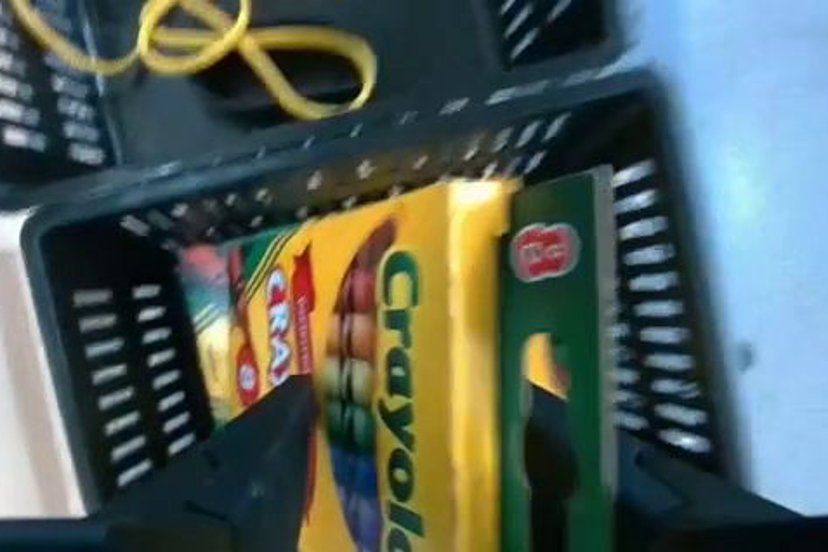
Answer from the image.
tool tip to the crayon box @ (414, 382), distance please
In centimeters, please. approx. 3 cm
